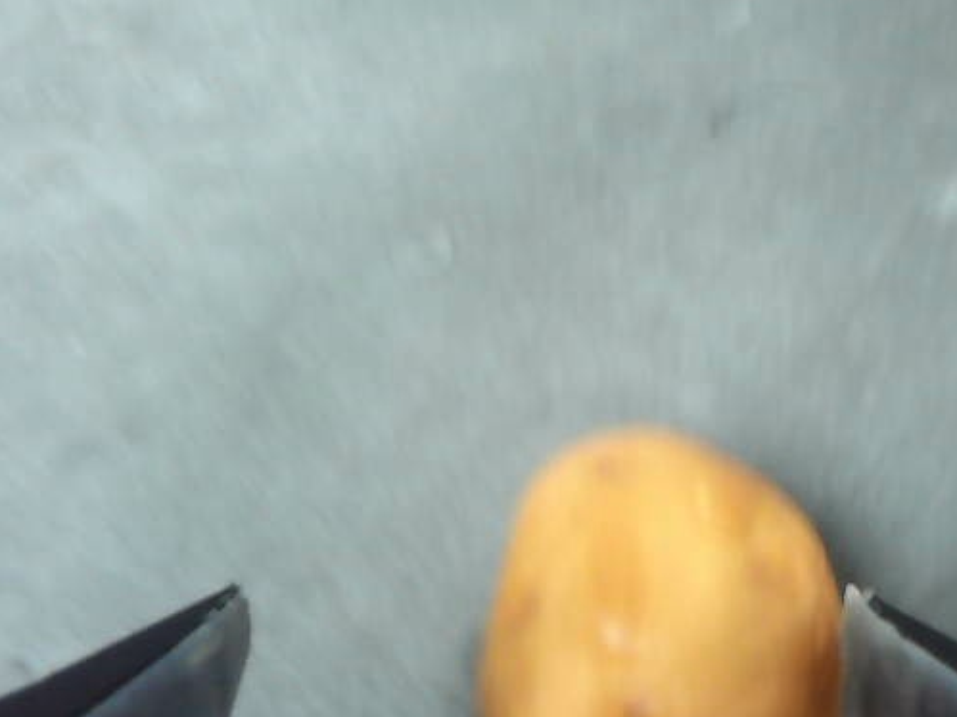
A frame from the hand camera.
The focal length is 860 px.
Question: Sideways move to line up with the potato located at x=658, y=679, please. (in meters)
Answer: Right by 0.013 meters.

